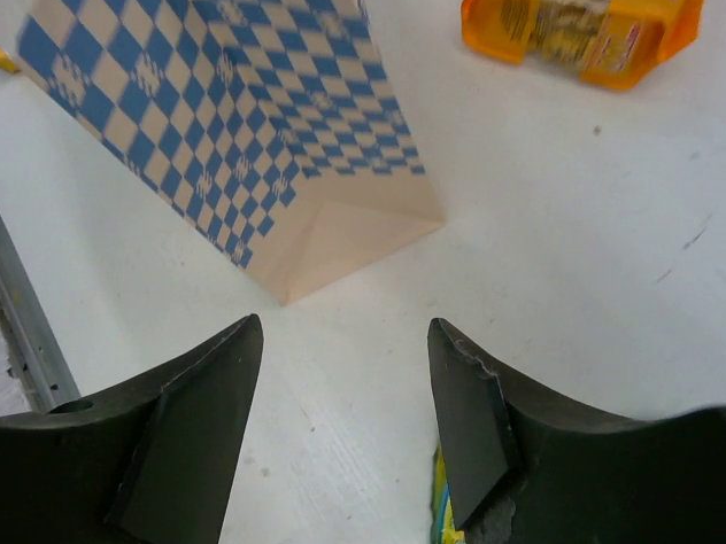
What's the camera depth reading for pixel 653,377? Measure in centimeters. Tell me briefly.
31.2 cm from the camera.
Compute the norm of the vector from pixel 702,285 to pixel 346,459. Measure in centimeters. Tell me briefly.
Roughly 29.0 cm.
Say how far pixel 449,529 is from pixel 662,295. Measure in centimeters. Tell me briefly.
Roughly 22.5 cm in a straight line.
Camera-to-pixel 662,295 range? Measure in centimeters. Tell me briefly.
I'd say 32.5 cm.
Could you estimate how far pixel 449,529 is from the camera? Measure in centimeters. Tell me briefly.
It's roughly 29.1 cm from the lens.
